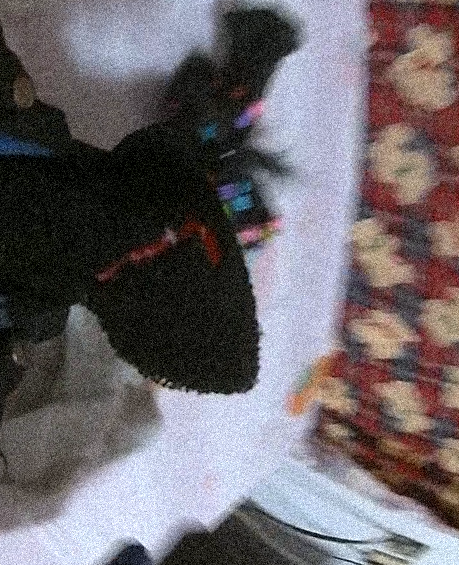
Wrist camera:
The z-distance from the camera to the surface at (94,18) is 0.127 meters.
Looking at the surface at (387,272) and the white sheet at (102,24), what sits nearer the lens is the white sheet at (102,24).
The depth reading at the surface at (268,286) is 0.319 meters.
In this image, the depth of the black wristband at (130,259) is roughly 0.088 meters.
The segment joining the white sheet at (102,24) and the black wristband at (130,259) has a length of 0.111 meters.
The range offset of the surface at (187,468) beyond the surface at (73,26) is 0.210 meters.
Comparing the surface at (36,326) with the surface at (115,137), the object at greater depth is the surface at (115,137).
